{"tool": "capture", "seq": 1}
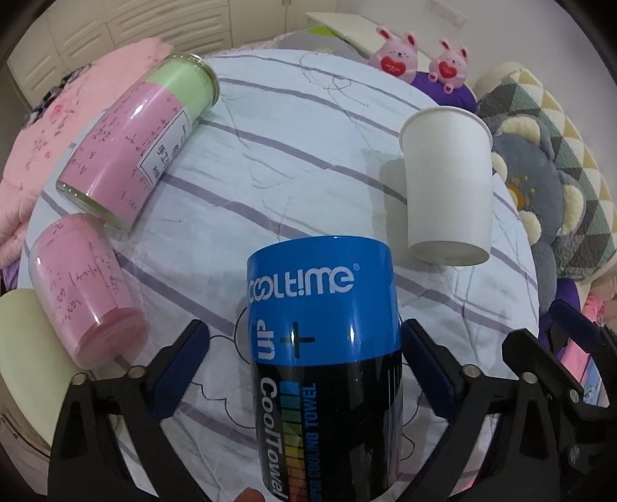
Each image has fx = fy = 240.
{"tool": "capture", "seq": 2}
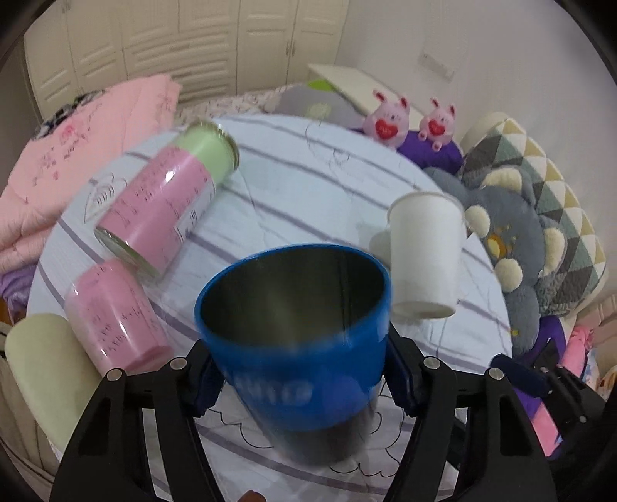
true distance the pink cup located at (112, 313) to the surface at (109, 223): 59 millimeters.
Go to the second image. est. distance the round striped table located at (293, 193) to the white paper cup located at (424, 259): 138 millimeters.
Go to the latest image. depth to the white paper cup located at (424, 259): 151 millimeters.
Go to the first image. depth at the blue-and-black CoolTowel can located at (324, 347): 69 millimeters.
